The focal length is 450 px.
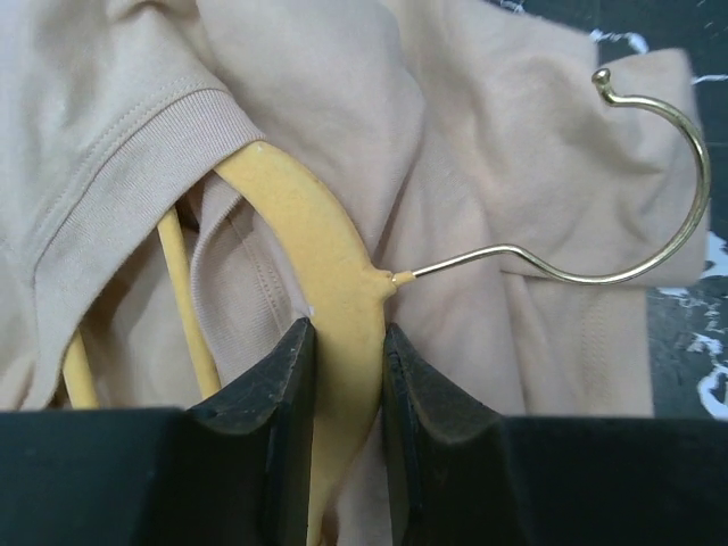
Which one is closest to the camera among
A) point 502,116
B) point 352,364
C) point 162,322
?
point 352,364

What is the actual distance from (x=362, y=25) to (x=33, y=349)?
0.574 feet

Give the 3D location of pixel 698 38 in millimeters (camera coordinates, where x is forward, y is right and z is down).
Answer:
(163, 127, -88)

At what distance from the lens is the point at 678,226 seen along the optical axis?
153 mm

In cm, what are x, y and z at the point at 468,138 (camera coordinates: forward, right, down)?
(16.0, 4.1, -5.0)

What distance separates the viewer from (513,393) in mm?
156

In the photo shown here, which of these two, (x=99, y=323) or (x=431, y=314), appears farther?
(x=99, y=323)

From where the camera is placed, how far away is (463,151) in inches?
6.33

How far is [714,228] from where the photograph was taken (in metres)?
0.163

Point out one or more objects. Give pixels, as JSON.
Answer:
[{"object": "hanger", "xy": [305, 211]}]

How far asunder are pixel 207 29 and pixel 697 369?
21.6cm

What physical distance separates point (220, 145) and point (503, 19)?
11.0 centimetres

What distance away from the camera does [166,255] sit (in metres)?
0.148

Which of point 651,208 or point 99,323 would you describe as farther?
point 99,323

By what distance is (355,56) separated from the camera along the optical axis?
14.2cm

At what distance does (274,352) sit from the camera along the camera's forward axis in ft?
0.365

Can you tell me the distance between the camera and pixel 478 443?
0.041 metres

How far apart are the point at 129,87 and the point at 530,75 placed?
13.2 cm
